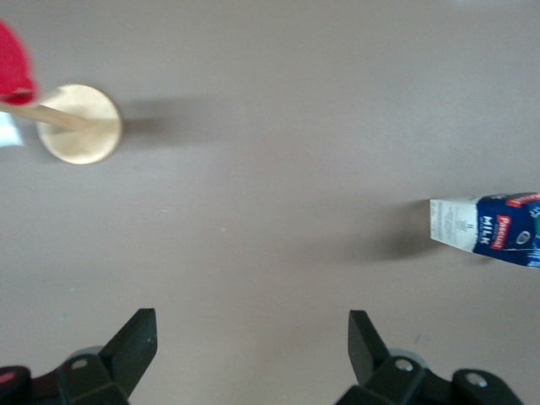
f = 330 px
**Question:** Is the spot at pixel (99,142) or is the milk located at (489,226) the farther one from the camera?
**Answer:** the spot at pixel (99,142)

**Question:** How much distance separates the camera from the spot at pixel (316,174)?
**Answer:** 21.8in

**Question:** Between the spot at pixel (251,137) and the milk located at (489,226), what's the distance?
**Answer:** 14.6in

**Question:** Taking depth into account, what's the distance between the spot at pixel (316,174) and the spot at pixel (177,13)?
**Answer:** 13.5in

